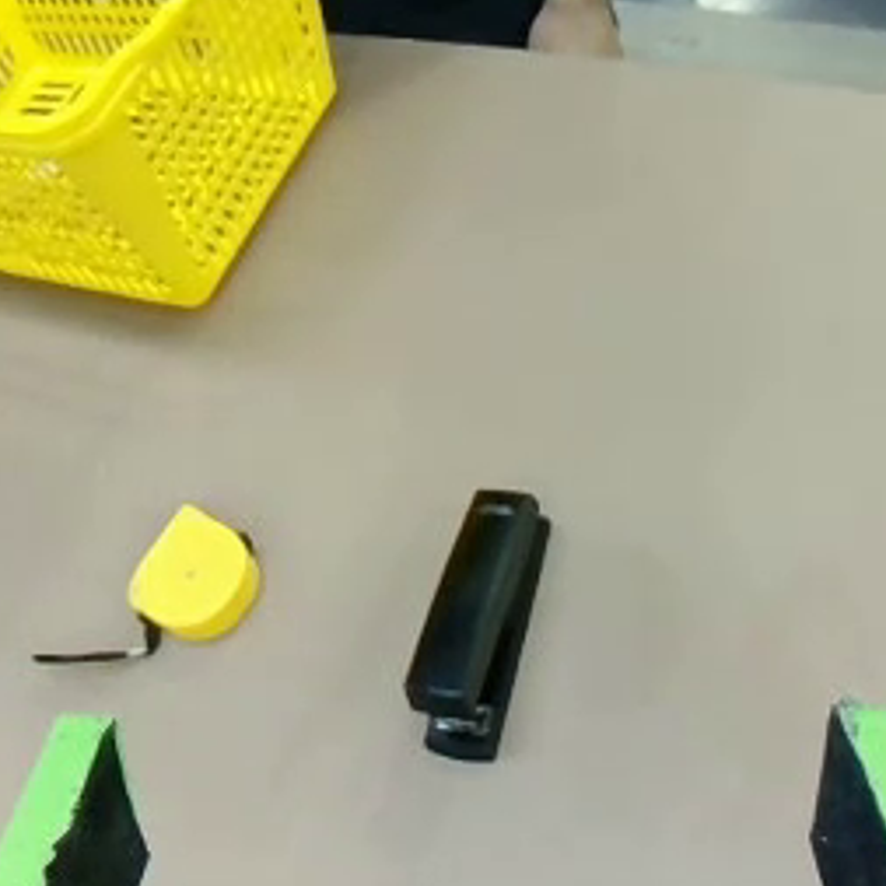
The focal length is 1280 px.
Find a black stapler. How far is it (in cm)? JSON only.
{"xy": [481, 607], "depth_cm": 53.4}
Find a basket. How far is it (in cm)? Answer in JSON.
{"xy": [47, 145], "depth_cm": 56.7}
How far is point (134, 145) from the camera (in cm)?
60.9
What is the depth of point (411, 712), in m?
0.559
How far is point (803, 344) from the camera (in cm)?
62.1
